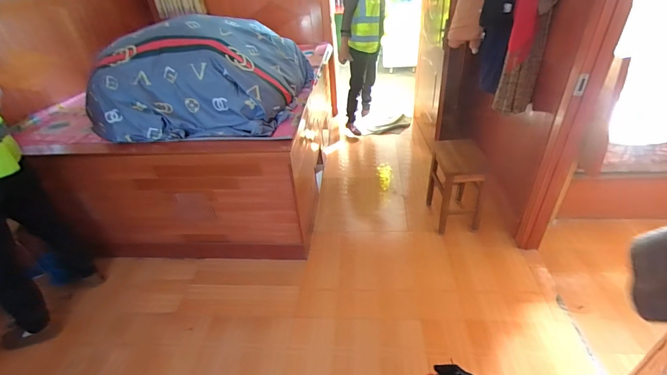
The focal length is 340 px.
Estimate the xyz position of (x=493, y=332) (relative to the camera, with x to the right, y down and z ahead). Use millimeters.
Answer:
(696, 632, 1447)

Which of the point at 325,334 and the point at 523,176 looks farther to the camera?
the point at 523,176

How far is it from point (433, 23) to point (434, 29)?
50 millimetres

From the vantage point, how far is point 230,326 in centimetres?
153.2

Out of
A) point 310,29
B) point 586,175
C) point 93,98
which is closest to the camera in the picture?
point 93,98

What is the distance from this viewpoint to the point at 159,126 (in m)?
1.48

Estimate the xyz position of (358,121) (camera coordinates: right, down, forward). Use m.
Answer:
(0.211, -0.560, 2.846)

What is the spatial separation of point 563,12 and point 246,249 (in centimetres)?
181.2

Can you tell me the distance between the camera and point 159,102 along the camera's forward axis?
145.8cm

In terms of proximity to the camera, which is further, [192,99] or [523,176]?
[523,176]

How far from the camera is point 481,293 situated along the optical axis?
1587mm

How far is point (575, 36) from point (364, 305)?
142.2 cm

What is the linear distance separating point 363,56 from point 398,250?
158.9 centimetres

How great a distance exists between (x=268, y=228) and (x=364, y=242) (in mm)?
568

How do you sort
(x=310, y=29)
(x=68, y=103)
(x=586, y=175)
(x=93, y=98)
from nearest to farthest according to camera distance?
(x=93, y=98)
(x=586, y=175)
(x=68, y=103)
(x=310, y=29)

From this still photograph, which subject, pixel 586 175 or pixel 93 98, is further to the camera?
pixel 586 175

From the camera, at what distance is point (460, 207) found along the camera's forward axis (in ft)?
6.86

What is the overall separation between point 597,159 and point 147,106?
6.747 ft

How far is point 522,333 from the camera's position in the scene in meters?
1.44

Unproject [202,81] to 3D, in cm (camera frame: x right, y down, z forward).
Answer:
(-56.3, -45.4, 145.0)

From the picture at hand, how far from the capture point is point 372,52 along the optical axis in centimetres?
263.2

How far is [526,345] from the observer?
1.40 meters

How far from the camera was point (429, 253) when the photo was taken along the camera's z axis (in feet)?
5.82
